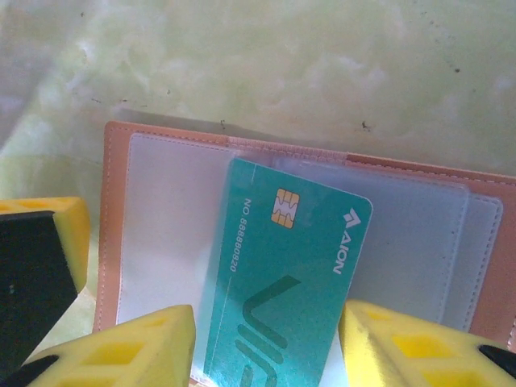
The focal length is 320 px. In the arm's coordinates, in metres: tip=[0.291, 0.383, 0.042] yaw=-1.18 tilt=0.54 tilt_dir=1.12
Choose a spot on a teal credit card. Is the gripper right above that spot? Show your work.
Teal credit card: at (287, 247)
Spot straight below the gripper: (272, 310)
Gap right in the picture ≈ 0.005 m
Gap up in the picture ≈ 0.021 m
Picture right, in the arm's axes = (cos(yaw), sin(yaw)) = (cos(-1.18), sin(-1.18)) = (0.381, -0.925)
Picture up, in the arm's axes = (-sin(yaw), cos(yaw)) = (0.925, 0.381)
Move = gap right × picture right + gap up × picture up = 0.005 × (0.381, -0.925) + 0.021 × (0.925, 0.381) = (0.021, 0.003) m
Goal = tip + move = (0.291, 0.383) + (0.021, 0.003) = (0.312, 0.386) m
Length of the move = √(0.021² + 0.003²) = 0.021 m
Lined up (within 0.02 m)? 0.021 ≥ 0.02, so no
